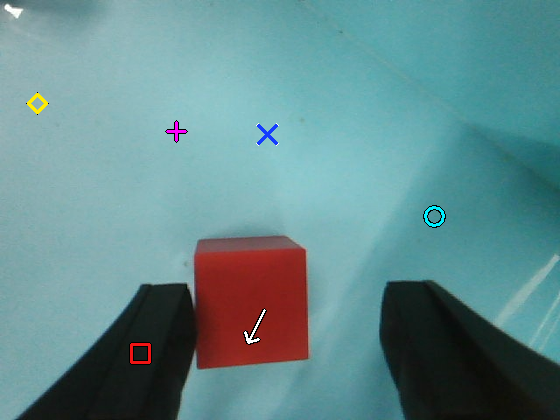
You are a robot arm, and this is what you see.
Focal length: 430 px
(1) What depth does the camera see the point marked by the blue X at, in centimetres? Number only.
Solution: 18.1
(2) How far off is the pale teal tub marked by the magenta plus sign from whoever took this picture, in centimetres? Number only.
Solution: 17.6
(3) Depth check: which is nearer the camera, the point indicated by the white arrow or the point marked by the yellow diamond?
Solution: point indicated by the white arrow
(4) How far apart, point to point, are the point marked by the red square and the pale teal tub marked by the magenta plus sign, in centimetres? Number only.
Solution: 10.9
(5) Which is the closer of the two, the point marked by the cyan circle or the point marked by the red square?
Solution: point marked by the red square
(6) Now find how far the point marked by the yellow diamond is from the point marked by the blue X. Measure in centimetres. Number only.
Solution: 8.9
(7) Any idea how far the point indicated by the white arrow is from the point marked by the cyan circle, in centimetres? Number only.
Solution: 10.4
